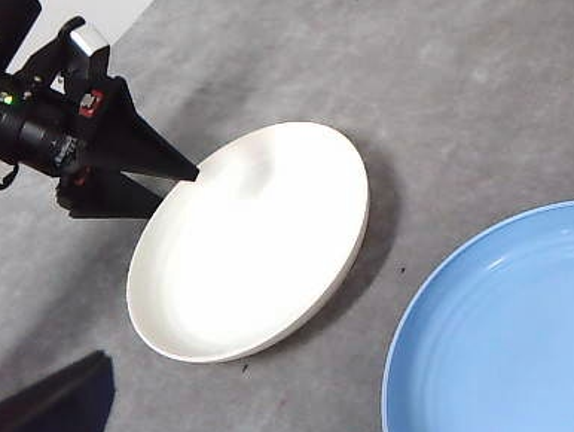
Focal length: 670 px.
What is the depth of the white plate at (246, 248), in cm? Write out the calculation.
Physical size ≈ 19.2 cm
Opposite edges: (143, 339), (356, 151)
Size in pixels = √((356 − 143)² + (339 − 151)²) = 284 px
Depth = focal length × physical size / size in pixels = 670 × 19.2 / 284 = 45.3 cm
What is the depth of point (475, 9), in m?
0.543
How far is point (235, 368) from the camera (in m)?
0.439
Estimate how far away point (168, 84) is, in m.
0.700
